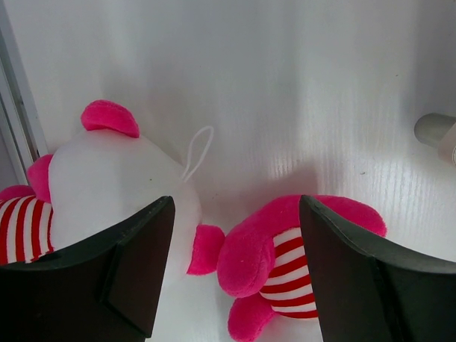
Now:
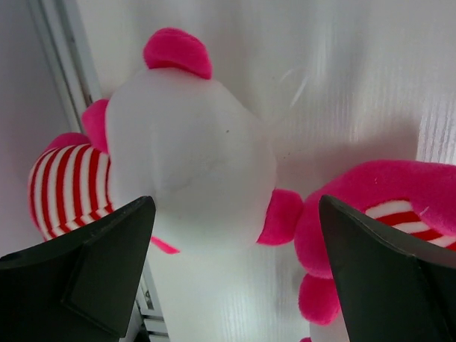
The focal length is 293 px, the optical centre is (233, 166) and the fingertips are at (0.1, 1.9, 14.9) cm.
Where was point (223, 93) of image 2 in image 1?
[151, 147]
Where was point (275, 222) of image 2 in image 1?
[201, 254]
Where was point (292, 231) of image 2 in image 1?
[215, 261]
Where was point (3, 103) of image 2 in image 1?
out of view
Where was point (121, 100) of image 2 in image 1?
[64, 155]
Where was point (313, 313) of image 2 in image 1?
[239, 334]
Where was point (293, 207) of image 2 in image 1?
[215, 240]
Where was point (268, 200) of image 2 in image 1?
[194, 234]
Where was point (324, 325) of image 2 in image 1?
out of view
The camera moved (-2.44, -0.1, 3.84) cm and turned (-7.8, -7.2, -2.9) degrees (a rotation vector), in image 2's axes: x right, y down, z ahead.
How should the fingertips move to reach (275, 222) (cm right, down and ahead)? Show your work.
In image 1: (201, 254)
Lens distortion: small
Corrected for the turn = (201, 254) rotated by (7.8, 7.2, 2.9) degrees = (235, 211)
Parallax in x = 235 − 275 = -40 px
Pixels from centre = 235 − 233 = 2 px
Depth = (focal length × move right − pixels from centre × move ahead) / parallax = (293 × (-2.44) − 2 × 3.84) / (-40) = (-714.92 − 7.68) / (-40) = -722.6 / (-40) = 18.1 cm
Right of the camera = (x − centre x) × depth / focal length = (275 − 233) × 18.1 / 293 = 2.6 cm
Down from the camera = (y − centre y) × depth / focal length = (222 − 166) × 18.1 / 293 = 3.5 cm
Offset = (right, down, depth) − fingertips = (2.6, 3.5, 18.1) − (0.1, 1.9, 14.9) = (2.5, 1.6, 3.2) cm
Would closing now pinch that exact spot? no
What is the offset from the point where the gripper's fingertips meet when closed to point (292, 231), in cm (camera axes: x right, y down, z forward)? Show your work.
In image 1: (215, 261)
Lens distortion: small
Corrected for the turn = (215, 261) rotated by (7.8, 7.2, 2.9) degrees = (248, 218)
Parallax in x = 248 − 292 = -44 px
Pixels from centre = 248 − 233 = 15 px
Depth = (focal length × move right − pixels from centre × move ahead) / parallax = (293 × (-2.44) − 15 × 3.84) / (-44) = (-714.92 − 57.6) / (-44) = -772.52 / (-44) = 17.6 cm
Right of the camera = (x − centre x) × depth / focal length = (292 − 233) × 17.6 / 293 = 3.5 cm
Down from the camera = (y − centre y) × depth / focal length = (231 − 166) × 17.6 / 293 = 3.9 cm
Offset = (right, down, depth) − fingertips = (3.5, 3.9, 17.6) − (0.1, 1.9, 14.9) = (3.4, 2.0, 2.7) cm
Would closing now pinch that exact spot? no
